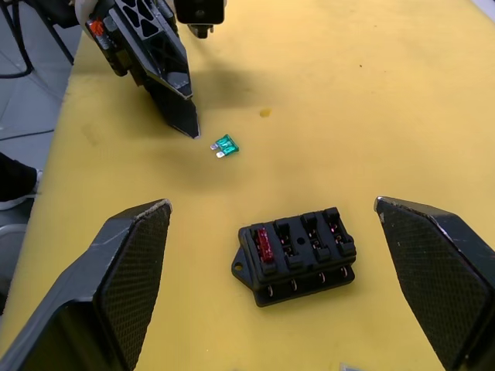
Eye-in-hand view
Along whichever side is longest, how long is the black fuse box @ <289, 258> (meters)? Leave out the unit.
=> 0.076
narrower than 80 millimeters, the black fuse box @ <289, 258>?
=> yes
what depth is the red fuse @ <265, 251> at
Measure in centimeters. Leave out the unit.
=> 16.6
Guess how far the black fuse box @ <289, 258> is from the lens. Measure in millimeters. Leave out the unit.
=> 167
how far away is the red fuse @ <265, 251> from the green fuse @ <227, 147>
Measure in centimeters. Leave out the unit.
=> 11.2
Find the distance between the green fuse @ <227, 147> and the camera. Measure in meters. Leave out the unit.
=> 0.251
